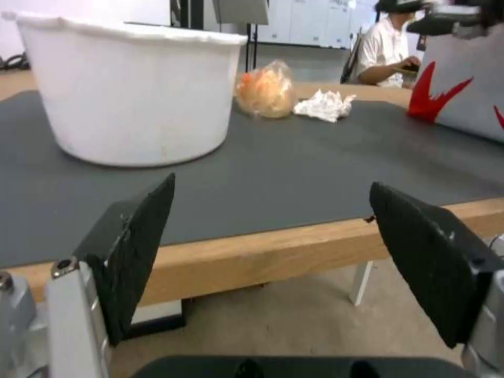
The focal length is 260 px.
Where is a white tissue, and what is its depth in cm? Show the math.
Location: (326, 106)
Opposite edges: (303, 101), (350, 110)
Apparent span = √((350 − 303)² + (110 − 101)²) = 48 px
True span ≈ 8.6 cm
Depth = focal length × true span ÷ apparent span = 260 × 8.6 ÷ 48 = 46.6 cm
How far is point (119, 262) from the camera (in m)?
0.08
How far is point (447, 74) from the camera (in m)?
0.46
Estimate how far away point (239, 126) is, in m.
0.37
